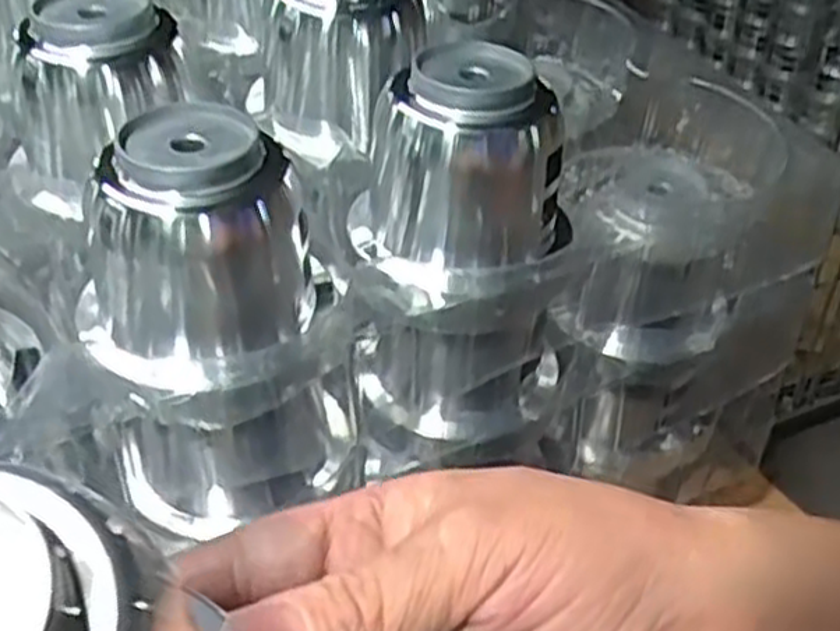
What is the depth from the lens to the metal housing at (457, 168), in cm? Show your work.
Opposite edges: (470, 40), (470, 268)
Physical size across the view ~ 8.8 cm
Size in pixels = 268 - 40 = 228 px
Focal length ~ 980 px
Distance = focal length * physical size / size in pixels = 980 * 8.8 / 228 = 37.8 cm
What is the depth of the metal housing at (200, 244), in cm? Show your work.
Opposite edges: (200, 102), (200, 379)
Physical size across the view ~ 9.5 cm
Size in pixels = 379 - 102 = 277 px
Distance = focal length * physical size / size in pixels = 980 * 9.5 / 277 = 33.6 cm
